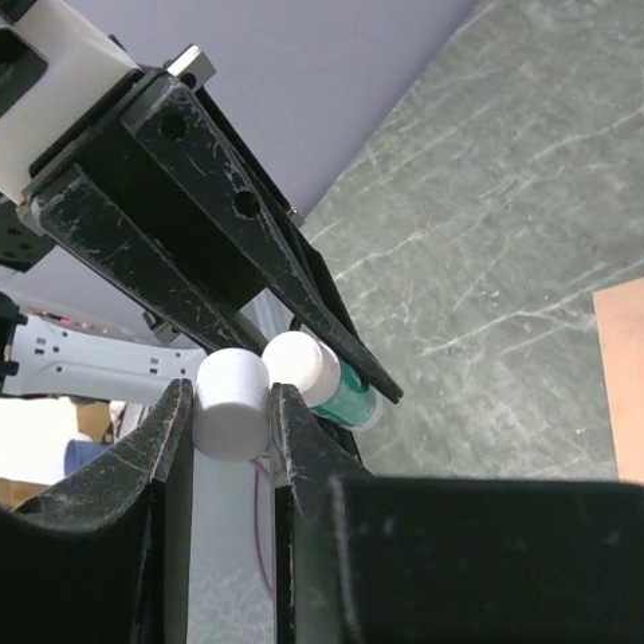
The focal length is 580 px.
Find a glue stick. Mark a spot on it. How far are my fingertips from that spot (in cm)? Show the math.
Where the fingertips would meet: pixel (241, 392), depth: about 14.9 cm
Glue stick: pixel (231, 381), depth: about 13.6 cm
Ahead = object depth - fingertip depth = 13.6 - 14.9 = -1.3 cm
Right of the fingertips: about -0.2 cm
Down from the fingertips: about -0.4 cm
Distance = sqrt(ahead^2 + right^2 + down^2) = sqrt((-1.3)^2 + (-0.2)^2 + (-0.4)^2) = 1.4 cm
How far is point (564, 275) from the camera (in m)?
0.473
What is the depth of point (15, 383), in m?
0.510
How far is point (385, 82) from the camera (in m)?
0.713
